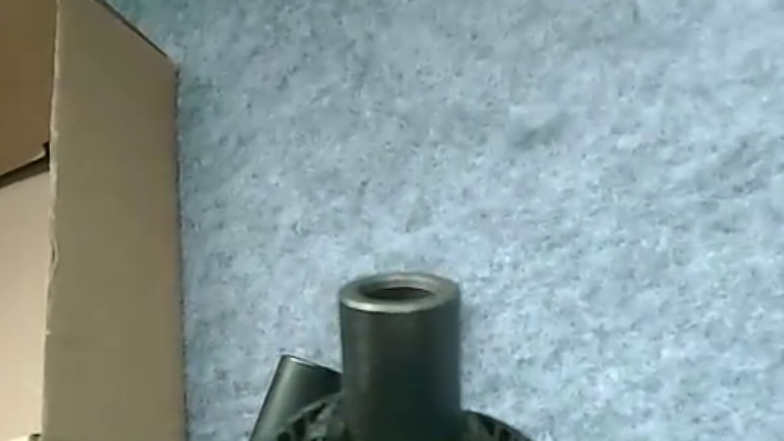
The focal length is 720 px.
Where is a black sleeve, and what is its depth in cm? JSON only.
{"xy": [396, 366], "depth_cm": 10.7}
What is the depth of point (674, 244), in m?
0.177
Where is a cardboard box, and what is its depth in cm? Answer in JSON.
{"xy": [109, 252], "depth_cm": 20.7}
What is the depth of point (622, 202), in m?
0.185
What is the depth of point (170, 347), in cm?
21.9
